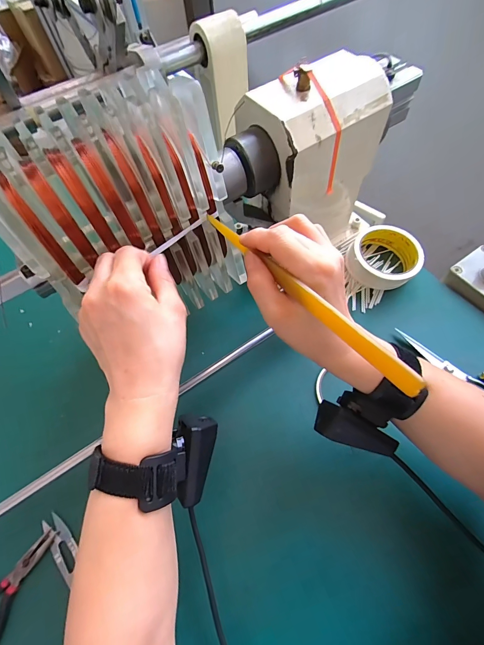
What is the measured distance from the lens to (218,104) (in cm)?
42.3

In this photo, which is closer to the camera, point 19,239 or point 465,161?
point 19,239

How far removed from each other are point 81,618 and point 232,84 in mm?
541

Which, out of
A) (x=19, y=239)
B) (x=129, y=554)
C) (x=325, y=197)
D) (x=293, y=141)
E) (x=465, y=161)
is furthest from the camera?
(x=465, y=161)

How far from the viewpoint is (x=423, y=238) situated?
4.193 ft

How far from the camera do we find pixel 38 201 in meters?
0.23

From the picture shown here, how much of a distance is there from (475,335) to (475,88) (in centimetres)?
90.1

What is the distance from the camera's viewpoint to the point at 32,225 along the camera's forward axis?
0.757 feet

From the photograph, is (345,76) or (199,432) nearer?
(199,432)

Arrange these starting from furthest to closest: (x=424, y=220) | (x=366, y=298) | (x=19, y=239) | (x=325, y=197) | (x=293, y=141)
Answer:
(x=424, y=220) → (x=366, y=298) → (x=325, y=197) → (x=293, y=141) → (x=19, y=239)

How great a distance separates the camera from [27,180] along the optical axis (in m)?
0.22

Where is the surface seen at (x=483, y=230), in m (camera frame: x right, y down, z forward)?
(0.796, -0.302, 1.034)

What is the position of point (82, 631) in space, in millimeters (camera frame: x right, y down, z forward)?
(-99, 192, 190)

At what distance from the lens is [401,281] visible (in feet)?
1.44

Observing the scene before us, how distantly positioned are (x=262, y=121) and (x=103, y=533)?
36.9 centimetres

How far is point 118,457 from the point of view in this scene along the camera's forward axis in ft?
0.68

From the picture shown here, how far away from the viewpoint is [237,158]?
0.32m

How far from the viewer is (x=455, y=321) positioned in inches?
17.52

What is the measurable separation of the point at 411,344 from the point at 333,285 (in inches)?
9.36

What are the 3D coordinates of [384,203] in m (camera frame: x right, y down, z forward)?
(0.629, -0.522, 1.393)

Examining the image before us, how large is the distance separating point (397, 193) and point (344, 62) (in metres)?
1.15

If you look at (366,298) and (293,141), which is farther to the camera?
(366,298)

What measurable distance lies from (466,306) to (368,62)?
325 mm
